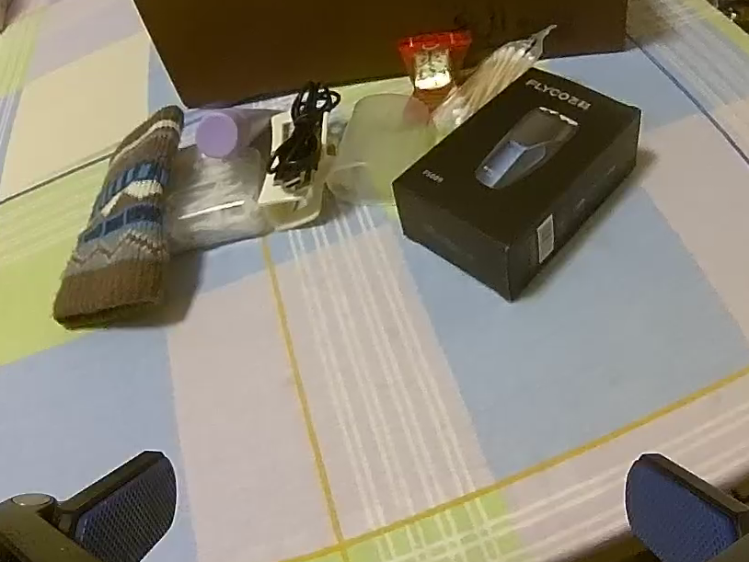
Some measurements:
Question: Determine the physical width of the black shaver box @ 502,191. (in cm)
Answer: approximately 8.6 cm

